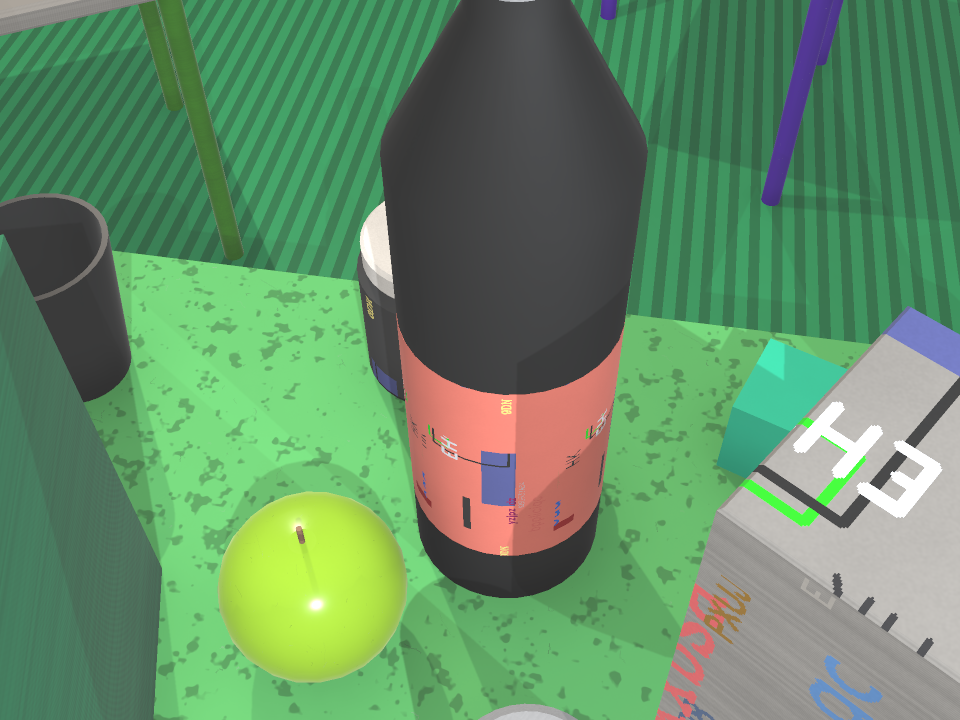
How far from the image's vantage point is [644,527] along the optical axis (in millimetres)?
537

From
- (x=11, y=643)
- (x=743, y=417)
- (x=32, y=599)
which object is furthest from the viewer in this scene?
(x=743, y=417)

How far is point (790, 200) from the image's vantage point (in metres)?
1.671

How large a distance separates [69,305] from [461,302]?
252 millimetres

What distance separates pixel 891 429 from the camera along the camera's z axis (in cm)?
18.5

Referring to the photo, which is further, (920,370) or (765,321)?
(765,321)

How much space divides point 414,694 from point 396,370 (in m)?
0.163

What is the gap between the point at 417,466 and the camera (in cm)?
47.2

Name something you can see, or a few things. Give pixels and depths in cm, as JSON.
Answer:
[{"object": "cup", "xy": [83, 304], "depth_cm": 53.3}]

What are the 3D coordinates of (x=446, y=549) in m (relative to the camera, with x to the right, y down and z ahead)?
(-0.015, 0.086, 0.499)

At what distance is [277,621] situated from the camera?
43.8cm

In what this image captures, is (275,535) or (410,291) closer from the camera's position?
(410,291)

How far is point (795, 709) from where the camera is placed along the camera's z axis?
19.6 cm

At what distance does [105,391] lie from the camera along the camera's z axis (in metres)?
0.591

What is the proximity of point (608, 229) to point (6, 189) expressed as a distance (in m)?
1.580

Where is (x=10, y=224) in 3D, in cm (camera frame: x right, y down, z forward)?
(-24.0, -6.9, 56.2)

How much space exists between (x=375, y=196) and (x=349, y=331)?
109.6 cm

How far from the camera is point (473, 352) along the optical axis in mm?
379
